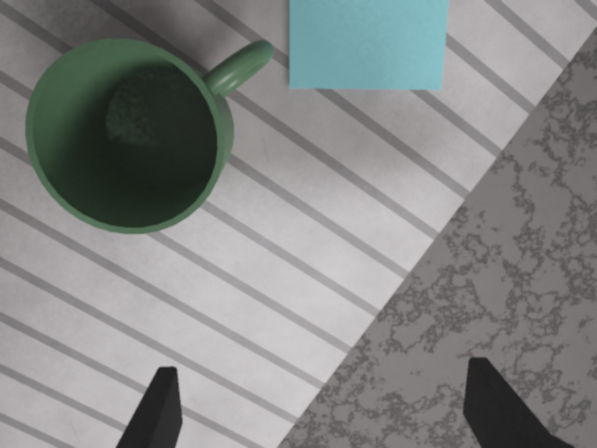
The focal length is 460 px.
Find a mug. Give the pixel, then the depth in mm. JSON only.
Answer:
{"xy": [133, 132], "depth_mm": 285}

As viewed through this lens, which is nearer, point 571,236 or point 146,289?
point 146,289

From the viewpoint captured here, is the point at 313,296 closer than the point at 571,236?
Yes

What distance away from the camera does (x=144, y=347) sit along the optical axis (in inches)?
12.81

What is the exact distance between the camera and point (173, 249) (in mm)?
310

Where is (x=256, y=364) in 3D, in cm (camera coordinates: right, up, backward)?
(-3.1, -10.3, -33.7)

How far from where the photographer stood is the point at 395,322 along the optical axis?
1.271 meters

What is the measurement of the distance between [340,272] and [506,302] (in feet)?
3.695

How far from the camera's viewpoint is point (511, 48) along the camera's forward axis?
29.8 centimetres

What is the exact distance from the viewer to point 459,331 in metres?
1.297

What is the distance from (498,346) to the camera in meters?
1.321

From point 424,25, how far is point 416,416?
130.1 cm

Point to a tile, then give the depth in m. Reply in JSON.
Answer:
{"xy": [367, 44], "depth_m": 0.286}

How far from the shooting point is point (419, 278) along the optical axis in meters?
1.245

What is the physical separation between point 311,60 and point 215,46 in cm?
6.0

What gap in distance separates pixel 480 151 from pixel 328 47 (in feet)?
0.411

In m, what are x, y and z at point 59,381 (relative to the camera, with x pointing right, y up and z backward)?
(-0.170, -0.112, -0.326)

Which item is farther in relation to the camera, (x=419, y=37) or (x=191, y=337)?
(x=191, y=337)

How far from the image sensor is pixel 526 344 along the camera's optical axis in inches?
52.30
